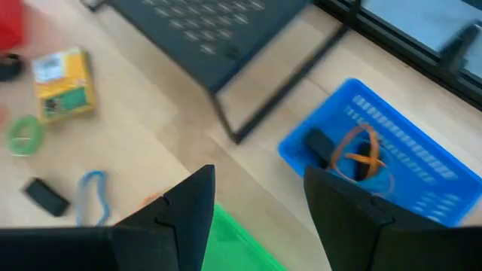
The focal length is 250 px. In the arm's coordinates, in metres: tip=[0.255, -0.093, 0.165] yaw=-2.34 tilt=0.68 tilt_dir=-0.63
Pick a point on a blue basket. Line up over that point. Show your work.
Blue basket: at (384, 161)
Spot straight below the gripper: (266, 198)
Gap right in the picture ≈ 0.129 m
Gap up in the picture ≈ 0.038 m
Picture right, in the arm's axes = (cos(yaw), sin(yaw)) = (cos(-2.34), sin(-2.34)) = (-0.696, -0.718)
Picture up, in the arm's axes = (-sin(yaw), cos(yaw)) = (0.718, -0.696)
Move = gap right * picture right + gap up * picture up = 0.129 * (-0.696, -0.718) + 0.038 * (0.718, -0.696) = (-0.062, -0.119) m
Target = tip + move = (0.255, -0.093) + (-0.062, -0.119) = (0.193, -0.212) m
Distance to move = sqrt((-0.062)^2 + (-0.119)^2) = 0.134 m
Lined up before the move (within 0.02 m)? 0.134 >= 0.02, so no
